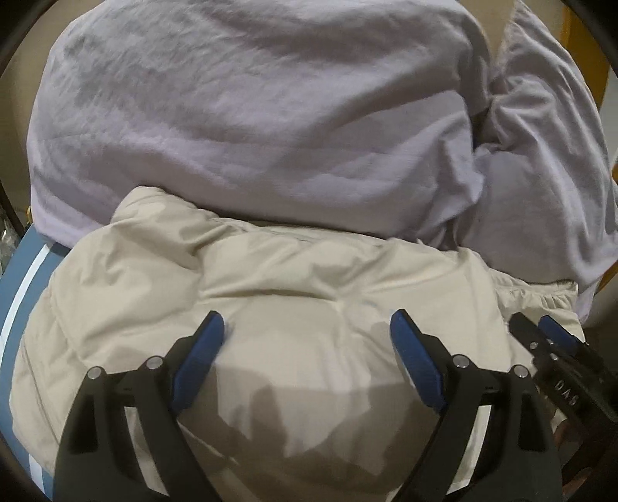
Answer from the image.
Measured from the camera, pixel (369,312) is 118 millimetres away.
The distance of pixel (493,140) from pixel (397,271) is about 155 millimetres.
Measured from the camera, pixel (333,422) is 83 millimetres away.
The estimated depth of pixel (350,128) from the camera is 126 millimetres.
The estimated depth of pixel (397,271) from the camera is 125 millimetres.
